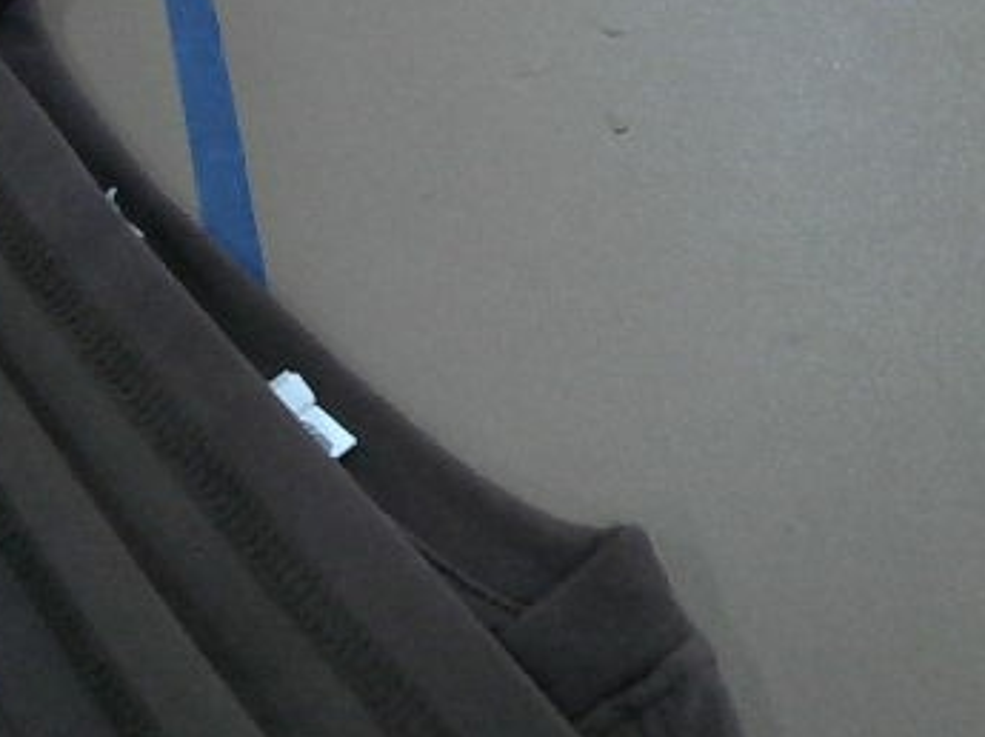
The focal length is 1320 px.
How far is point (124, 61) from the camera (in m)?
0.265
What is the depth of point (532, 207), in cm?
23.9
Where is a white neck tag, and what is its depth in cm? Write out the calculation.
Pixel: (312, 424)
Endpoints: (279, 376), (348, 456)
Apparent span = √((348 − 279)² + (456 − 376)²) = 106 px
Physical span ≈ 1.9 cm
Distance from the camera = focal length × physical span / apparent span = 1320 × 1.9 / 106 = 23.7 cm
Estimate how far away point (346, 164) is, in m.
0.248
